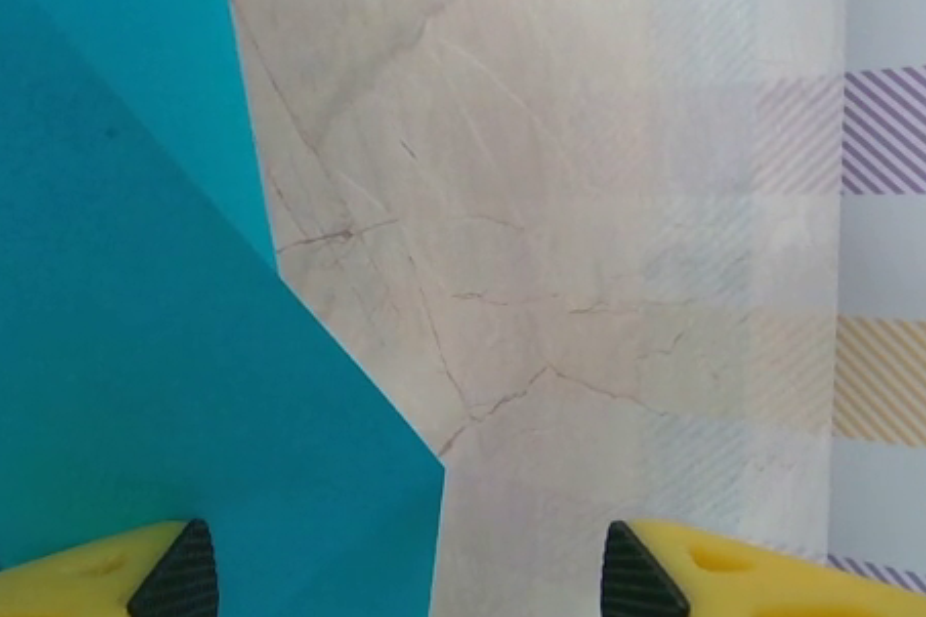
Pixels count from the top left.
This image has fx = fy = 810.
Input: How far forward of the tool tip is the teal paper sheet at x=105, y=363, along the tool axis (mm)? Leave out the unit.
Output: 6
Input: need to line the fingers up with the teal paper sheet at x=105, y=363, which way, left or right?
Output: left
